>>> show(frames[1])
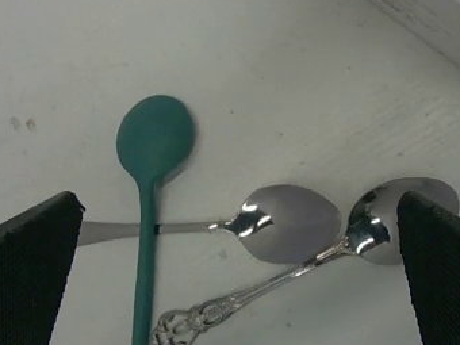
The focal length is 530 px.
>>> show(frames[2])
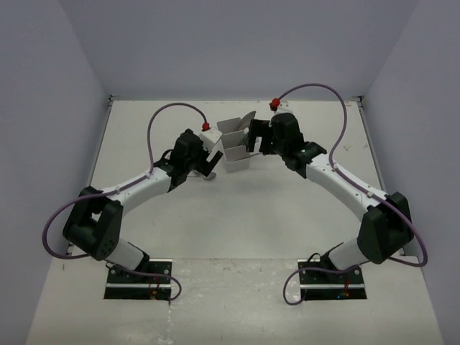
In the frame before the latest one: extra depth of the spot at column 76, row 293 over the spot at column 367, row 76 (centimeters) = 5.4
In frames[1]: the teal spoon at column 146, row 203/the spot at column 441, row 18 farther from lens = teal spoon at column 146, row 203
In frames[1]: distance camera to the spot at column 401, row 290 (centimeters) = 23.6
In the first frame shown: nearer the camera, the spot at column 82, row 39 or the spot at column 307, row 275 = spot at column 307, row 275
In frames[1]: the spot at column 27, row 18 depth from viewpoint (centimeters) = 31.2
